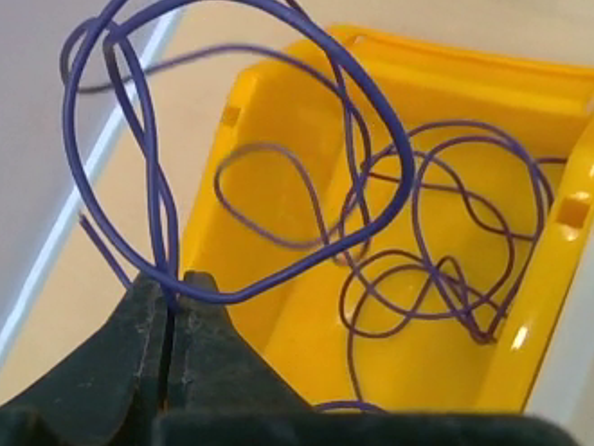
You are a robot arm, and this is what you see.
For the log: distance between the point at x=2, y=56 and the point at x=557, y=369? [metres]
About 0.254 m
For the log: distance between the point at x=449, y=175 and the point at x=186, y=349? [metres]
About 0.207 m
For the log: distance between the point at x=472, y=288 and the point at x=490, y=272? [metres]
About 0.009 m
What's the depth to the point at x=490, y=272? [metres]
About 0.275 m
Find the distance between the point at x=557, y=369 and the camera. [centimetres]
About 18.7 cm
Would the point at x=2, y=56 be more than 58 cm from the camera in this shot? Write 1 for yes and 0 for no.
0
